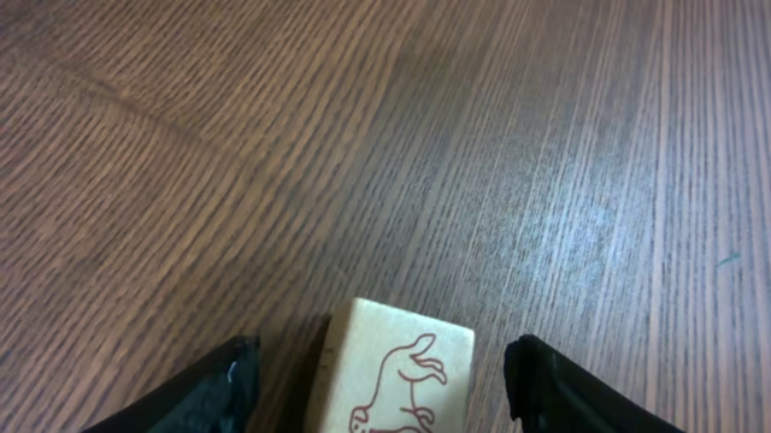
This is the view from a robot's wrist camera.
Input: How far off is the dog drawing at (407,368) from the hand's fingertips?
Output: about 15 millimetres
